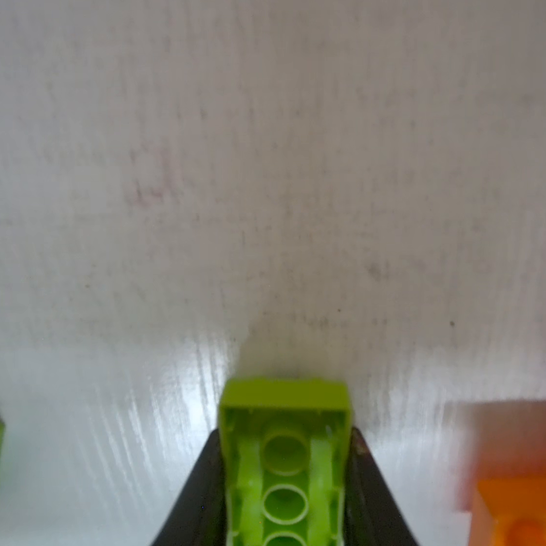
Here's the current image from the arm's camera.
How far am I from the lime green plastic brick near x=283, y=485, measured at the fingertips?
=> Distance is 13 mm.
